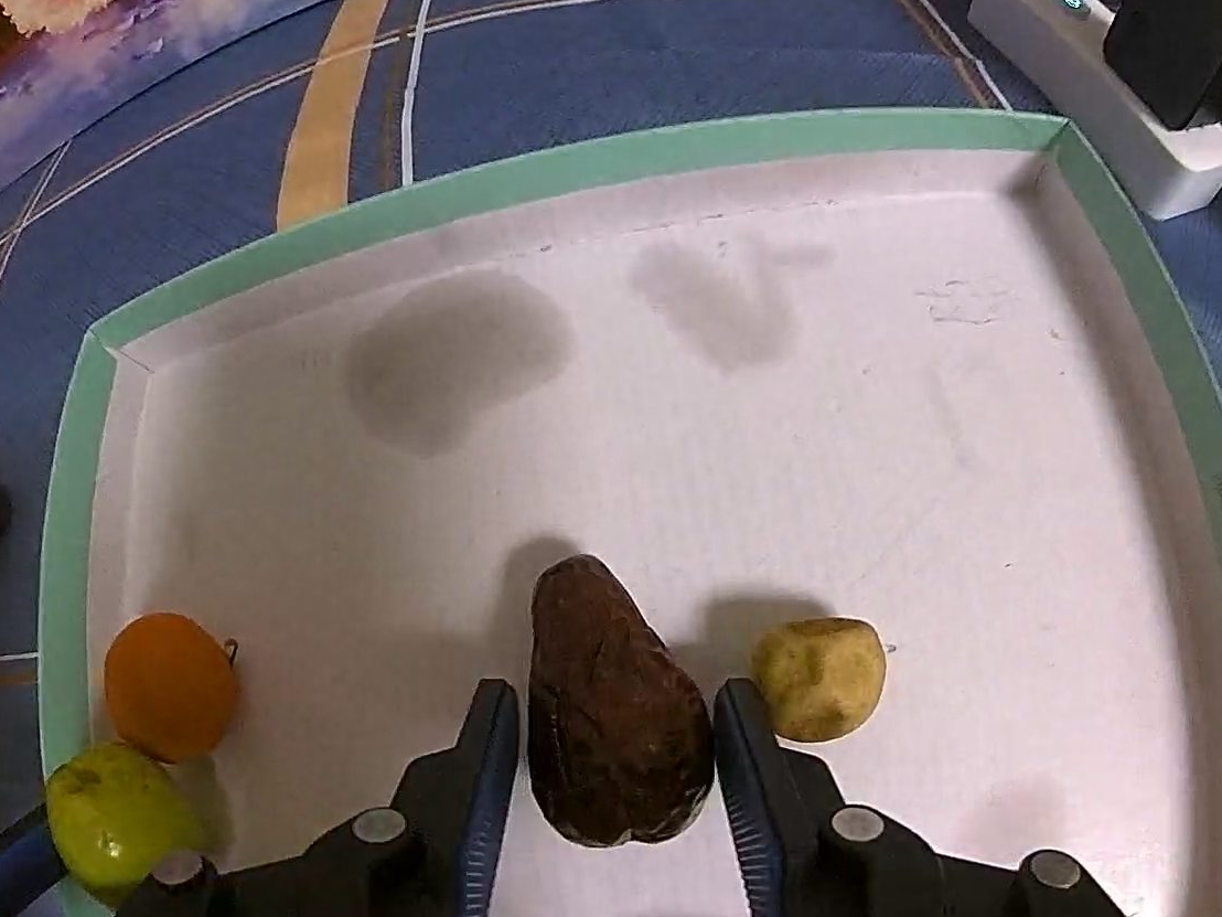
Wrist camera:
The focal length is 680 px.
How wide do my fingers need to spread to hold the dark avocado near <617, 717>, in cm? 3.1 cm
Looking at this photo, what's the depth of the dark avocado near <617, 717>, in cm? 10.7 cm
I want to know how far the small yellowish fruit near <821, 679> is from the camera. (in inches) 4.4 in
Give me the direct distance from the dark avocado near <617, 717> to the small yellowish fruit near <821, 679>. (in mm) 36 mm
